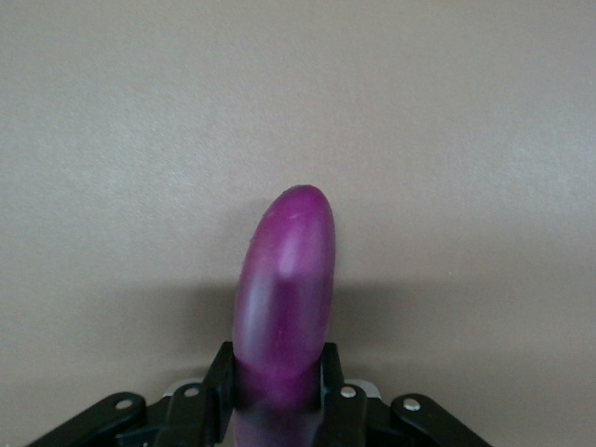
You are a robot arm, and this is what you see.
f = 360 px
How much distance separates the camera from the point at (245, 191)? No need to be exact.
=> It's about 169 mm away.
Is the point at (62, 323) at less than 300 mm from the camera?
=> yep
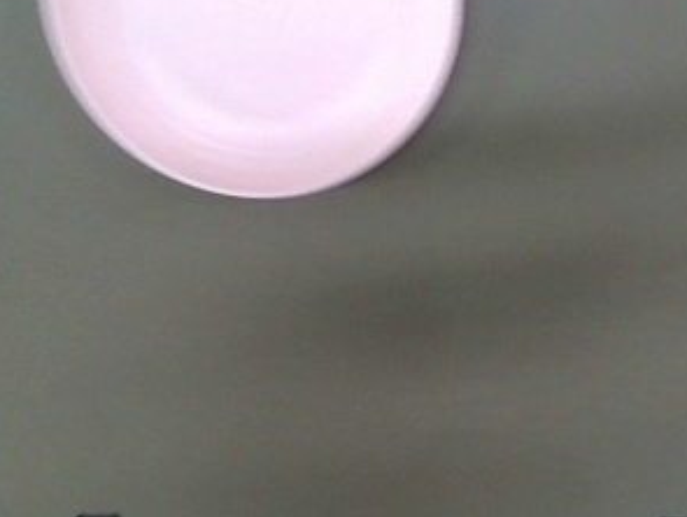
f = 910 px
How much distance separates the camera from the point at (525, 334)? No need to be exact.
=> It's about 497 mm away.
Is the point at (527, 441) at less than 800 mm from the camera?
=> yep
